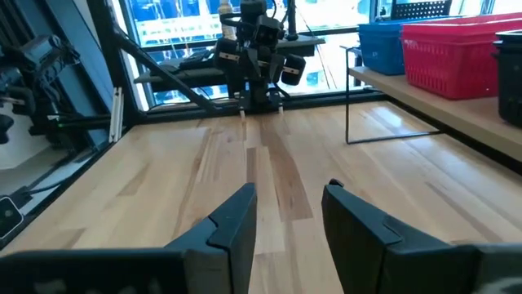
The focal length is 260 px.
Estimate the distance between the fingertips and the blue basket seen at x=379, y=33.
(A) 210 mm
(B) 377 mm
(B)

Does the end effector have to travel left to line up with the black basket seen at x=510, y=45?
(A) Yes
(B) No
(B)

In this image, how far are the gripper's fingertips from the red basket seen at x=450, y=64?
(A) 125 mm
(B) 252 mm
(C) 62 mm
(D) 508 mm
(B)

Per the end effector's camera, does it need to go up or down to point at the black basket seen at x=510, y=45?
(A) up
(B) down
(A)

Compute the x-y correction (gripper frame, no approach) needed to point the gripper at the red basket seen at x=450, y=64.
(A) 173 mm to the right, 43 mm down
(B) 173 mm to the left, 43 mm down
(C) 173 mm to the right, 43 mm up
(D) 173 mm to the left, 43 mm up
(C)

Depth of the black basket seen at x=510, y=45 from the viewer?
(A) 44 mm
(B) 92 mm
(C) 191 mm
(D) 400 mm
(C)

